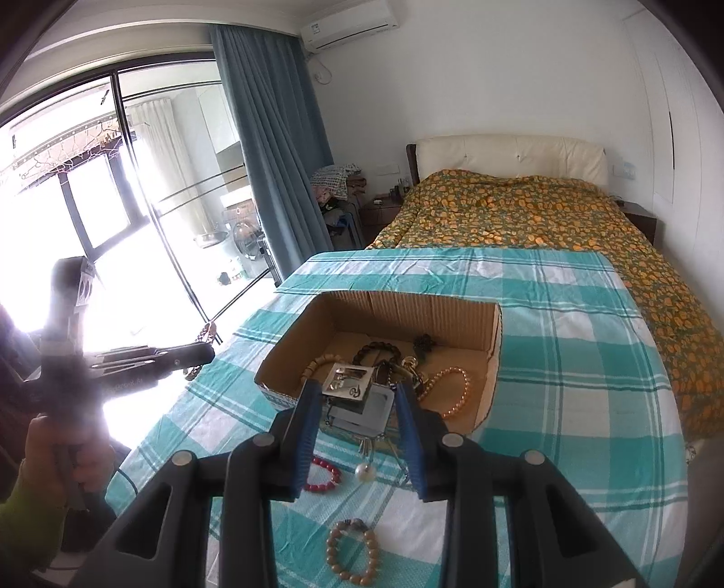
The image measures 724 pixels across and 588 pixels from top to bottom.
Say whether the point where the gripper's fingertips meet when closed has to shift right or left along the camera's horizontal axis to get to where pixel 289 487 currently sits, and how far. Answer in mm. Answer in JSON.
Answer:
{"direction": "left", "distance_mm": 19}

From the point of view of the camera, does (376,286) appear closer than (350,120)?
Yes

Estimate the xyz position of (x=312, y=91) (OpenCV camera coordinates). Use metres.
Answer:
(-0.425, -2.125, 2.017)

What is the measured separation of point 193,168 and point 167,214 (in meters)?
0.666

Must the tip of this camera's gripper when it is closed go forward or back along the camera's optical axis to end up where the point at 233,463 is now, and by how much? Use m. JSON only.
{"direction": "back", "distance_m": 0.066}

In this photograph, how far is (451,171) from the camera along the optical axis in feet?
5.992

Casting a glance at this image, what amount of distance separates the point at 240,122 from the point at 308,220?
893 mm

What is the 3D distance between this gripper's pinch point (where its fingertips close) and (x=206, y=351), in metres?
0.157

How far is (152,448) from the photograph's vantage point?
0.363 m

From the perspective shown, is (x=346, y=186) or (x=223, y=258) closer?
(x=346, y=186)

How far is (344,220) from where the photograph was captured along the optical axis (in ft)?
7.537

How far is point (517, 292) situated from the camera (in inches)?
18.82

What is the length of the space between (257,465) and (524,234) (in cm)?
159.0

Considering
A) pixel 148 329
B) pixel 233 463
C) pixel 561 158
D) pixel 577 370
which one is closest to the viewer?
pixel 233 463

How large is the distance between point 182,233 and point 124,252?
2.373 ft

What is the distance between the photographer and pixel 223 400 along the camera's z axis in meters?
0.441

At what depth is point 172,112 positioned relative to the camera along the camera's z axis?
6.578ft

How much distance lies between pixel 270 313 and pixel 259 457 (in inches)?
23.78

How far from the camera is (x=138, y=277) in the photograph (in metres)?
2.346

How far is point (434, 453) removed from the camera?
73 mm

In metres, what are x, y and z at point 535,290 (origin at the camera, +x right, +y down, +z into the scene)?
(0.353, -0.046, 0.467)

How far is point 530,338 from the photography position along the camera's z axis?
382mm

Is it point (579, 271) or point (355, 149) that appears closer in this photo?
point (579, 271)

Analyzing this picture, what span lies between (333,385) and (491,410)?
0.909 feet

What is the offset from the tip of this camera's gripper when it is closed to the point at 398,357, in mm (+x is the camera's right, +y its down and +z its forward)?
(63, 32, 293)

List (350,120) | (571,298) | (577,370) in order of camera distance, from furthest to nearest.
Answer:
(350,120) > (571,298) > (577,370)

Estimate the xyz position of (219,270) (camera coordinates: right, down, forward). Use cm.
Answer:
(-156.9, -48.5, 287.9)
